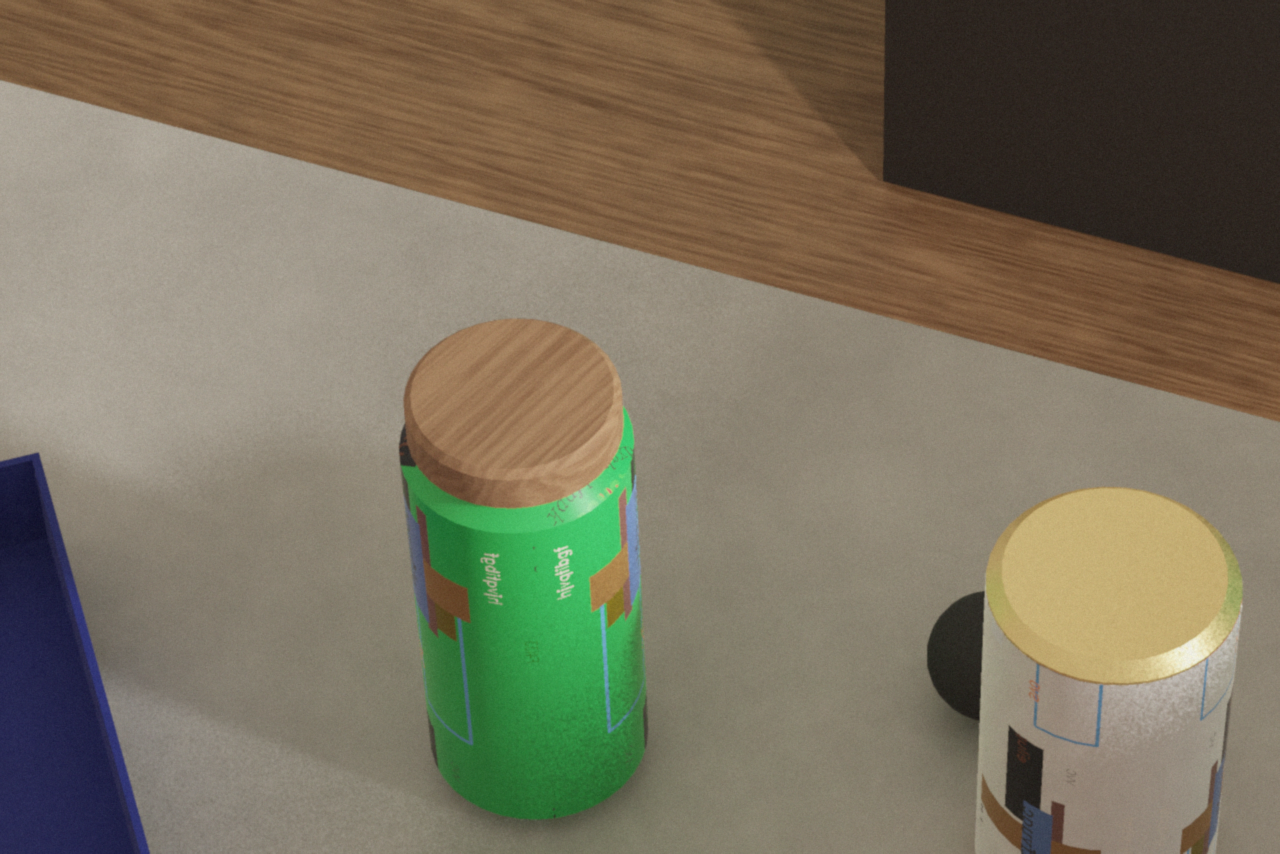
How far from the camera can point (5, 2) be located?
272.8cm

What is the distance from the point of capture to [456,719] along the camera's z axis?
1.220m

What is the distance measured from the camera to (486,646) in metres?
1.187

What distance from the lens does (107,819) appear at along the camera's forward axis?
1246 millimetres

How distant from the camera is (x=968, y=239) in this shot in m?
2.566

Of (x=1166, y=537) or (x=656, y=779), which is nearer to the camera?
(x=1166, y=537)

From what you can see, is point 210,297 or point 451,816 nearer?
point 451,816

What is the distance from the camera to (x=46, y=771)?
1.258 metres

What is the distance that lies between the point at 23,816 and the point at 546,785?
148 mm

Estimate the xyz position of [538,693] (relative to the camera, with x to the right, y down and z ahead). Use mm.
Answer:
(-27, 72, 1199)

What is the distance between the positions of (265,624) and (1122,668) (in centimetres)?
29.0

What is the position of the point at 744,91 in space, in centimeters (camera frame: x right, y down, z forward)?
(6.2, -20.0, 265.4)

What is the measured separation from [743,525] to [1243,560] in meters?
0.147

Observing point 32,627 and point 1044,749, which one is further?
point 32,627

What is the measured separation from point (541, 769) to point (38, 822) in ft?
0.472

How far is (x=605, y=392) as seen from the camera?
115.5cm

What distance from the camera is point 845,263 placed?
2.556m
